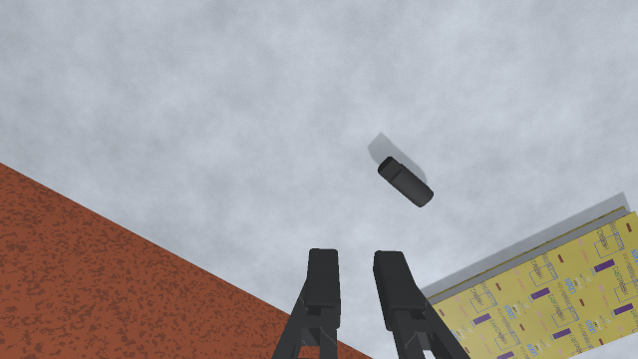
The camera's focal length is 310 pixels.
What's the as-the-crow-flies distance from the book at (551, 295) to the plug at (405, 181)?
a) 0.309 meters
b) 0.787 meters
c) 0.193 meters
d) 0.493 meters
=> c
please estimate depth for the book at (551, 295)
a) 0.170 meters
b) 0.295 meters
c) 0.098 meters
=> b
Could you check which is nearer to the camera, pixel (239, 286) or pixel (441, 190)?
a) pixel (239, 286)
b) pixel (441, 190)
=> b
When you look at this picture and think about how far things are from the camera, which would you say is nearer, pixel (357, 291) or pixel (564, 96)?
a) pixel (564, 96)
b) pixel (357, 291)
=> a
